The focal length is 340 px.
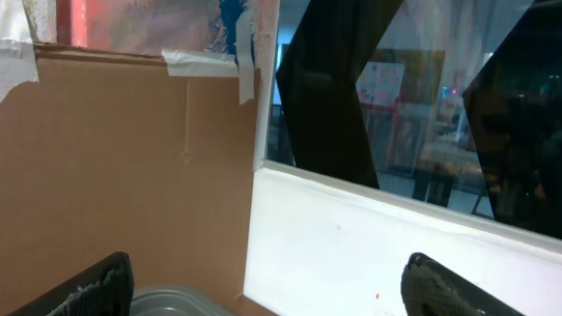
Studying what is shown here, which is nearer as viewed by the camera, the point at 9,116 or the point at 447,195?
the point at 9,116

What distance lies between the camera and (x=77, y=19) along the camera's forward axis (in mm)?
446

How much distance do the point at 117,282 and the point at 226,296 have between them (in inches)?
33.19

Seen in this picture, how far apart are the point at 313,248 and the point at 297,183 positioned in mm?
153

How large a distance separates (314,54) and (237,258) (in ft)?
1.767

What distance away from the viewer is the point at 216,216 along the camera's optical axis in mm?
758

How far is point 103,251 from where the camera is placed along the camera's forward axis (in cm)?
54.6

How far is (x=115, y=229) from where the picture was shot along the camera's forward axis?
1.821 ft

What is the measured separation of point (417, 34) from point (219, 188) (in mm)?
505

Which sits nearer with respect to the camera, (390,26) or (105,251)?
(105,251)

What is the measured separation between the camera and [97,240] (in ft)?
1.749

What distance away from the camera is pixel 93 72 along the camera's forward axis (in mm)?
470

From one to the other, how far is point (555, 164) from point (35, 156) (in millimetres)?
770

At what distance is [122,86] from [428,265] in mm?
528

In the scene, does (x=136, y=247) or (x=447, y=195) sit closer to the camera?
(x=136, y=247)

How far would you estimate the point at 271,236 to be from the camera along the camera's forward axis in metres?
0.855

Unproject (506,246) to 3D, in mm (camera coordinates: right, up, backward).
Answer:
(378, -148, -581)

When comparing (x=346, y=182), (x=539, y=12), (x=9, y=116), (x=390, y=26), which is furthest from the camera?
(x=346, y=182)

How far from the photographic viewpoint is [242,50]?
2.339ft

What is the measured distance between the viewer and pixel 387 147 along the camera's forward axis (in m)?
0.697

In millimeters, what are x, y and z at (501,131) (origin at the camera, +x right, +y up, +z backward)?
(372, 46, -582)

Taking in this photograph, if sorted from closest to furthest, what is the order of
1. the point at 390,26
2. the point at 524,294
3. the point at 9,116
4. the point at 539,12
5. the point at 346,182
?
the point at 9,116
the point at 539,12
the point at 524,294
the point at 390,26
the point at 346,182

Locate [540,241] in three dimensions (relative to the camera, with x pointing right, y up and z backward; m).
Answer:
(0.424, -0.137, -0.568)
